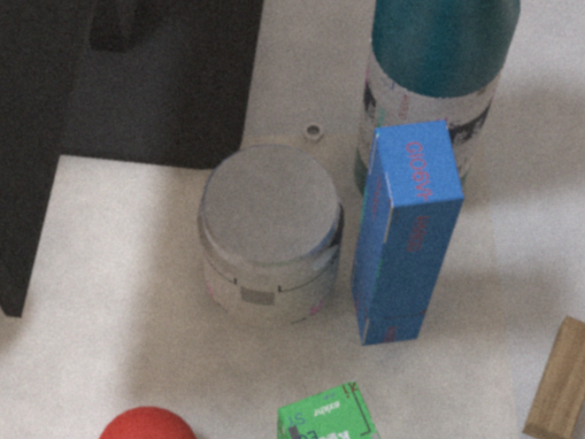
> Which is nearer to the camera, would you say: the box near (403, 229) or the block near (564, 383)? Reply in plain English.
That would be the box.
> From this vantage point, how far off is the surface at (75, 112)? Reply in plain English.
That's 30 inches.
> How far from the camera would you say the surface at (281, 106) is? Reply in plain English.
30 inches.
> Can you tell if the jar near (270, 235) is more than 40 inches away from the camera? (Y/N)
N
> Report the depth value at the surface at (501, 47). Reply in plain English.
Looks like 23 inches.
